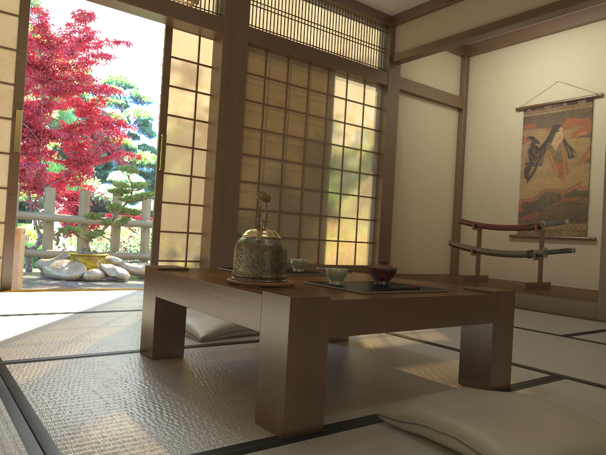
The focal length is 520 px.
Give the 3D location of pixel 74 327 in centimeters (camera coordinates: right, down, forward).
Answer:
(-109, 48, 251)

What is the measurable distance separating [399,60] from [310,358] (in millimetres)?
5006

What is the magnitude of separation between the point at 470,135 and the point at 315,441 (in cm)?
594

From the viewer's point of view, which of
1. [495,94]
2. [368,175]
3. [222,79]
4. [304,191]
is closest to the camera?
[222,79]

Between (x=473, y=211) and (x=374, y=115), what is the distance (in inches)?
71.4

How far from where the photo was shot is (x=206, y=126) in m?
4.72

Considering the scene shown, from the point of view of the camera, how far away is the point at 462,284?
16.3 feet

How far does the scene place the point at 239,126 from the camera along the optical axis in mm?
4689

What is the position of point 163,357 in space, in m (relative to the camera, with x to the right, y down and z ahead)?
(-0.54, 0.50, 2.01)

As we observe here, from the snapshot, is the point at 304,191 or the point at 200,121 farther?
the point at 304,191

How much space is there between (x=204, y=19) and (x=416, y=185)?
121 inches

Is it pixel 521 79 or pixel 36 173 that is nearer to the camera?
pixel 521 79

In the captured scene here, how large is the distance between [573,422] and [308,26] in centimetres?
469

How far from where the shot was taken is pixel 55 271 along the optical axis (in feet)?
18.1

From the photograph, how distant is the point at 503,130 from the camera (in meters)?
6.23

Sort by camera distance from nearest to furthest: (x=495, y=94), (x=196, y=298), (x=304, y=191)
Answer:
(x=196, y=298)
(x=304, y=191)
(x=495, y=94)

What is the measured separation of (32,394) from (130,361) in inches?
18.2

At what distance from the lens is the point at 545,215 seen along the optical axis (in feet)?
18.8

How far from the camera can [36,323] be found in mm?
2573

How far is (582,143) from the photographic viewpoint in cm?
547

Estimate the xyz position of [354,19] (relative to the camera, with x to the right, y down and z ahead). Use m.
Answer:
(0.55, -2.21, 5.60)

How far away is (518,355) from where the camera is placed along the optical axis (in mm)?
2481
